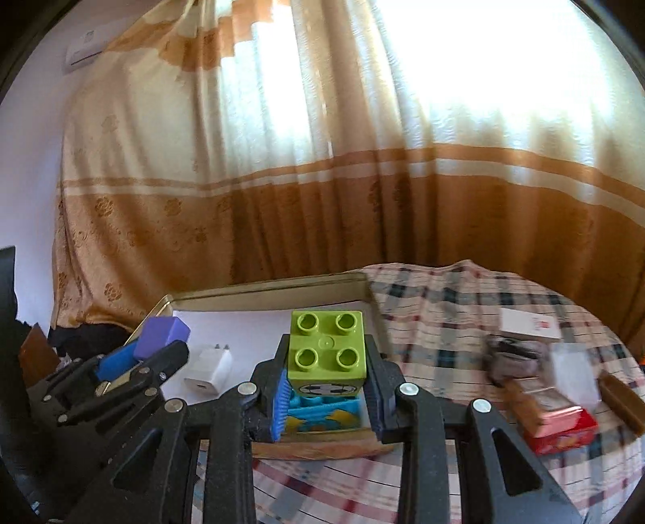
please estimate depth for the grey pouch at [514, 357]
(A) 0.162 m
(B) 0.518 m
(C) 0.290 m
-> A
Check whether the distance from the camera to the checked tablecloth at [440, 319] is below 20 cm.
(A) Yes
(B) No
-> B
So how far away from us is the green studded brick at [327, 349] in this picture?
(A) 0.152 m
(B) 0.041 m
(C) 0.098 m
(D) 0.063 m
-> C
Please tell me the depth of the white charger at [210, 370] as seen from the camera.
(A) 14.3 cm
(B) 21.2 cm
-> B
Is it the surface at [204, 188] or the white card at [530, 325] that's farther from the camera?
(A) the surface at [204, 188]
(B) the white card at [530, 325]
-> A
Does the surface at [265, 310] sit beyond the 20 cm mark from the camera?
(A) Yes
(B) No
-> A
